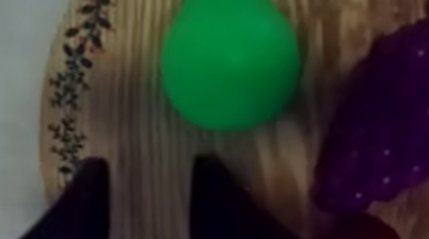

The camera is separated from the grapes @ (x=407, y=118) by 25.0cm.
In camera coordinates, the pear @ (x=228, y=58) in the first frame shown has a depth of 24.6cm.
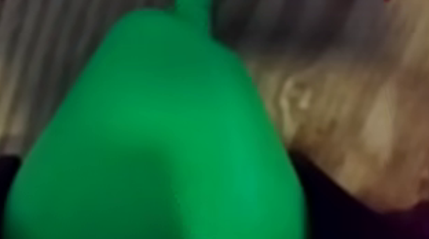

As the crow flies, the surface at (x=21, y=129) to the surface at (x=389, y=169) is 11.8cm.
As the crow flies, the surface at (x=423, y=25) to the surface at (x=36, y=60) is 11.7cm.
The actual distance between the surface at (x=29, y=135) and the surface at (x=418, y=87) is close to 12.2cm.
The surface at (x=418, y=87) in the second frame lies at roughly 16.1cm from the camera.
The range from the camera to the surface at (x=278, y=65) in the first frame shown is 25.0cm.
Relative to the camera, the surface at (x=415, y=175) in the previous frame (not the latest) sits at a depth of 25.7cm.
